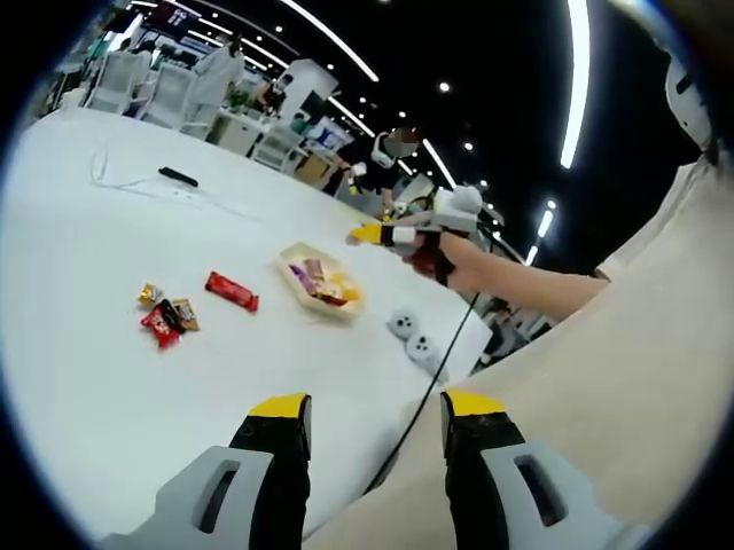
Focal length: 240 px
From the tray seen at (287,265), how far is the red snack bar seen at (232,291) in cm? Tell me briefly.
=> My estimate is 14 cm.
How far does the tray seen at (287,265) lie from the point of view of this shot in cm? Tell me briefly.
=> Somewhere near 43 cm.
Given the point at (374,305) and the red snack bar seen at (232,291), return the one closer to the camera. Tell me briefly.
=> The red snack bar seen at (232,291) is nearer the lens.
How much distance separates the camera from the point at (221,400) in cm? Tell me briefly.
=> Looks like 19 cm.
Could you check which is nearer to the camera, the point at (207,197) or the point at (200,452)? Tell me briefly.
=> The point at (200,452), it seems.
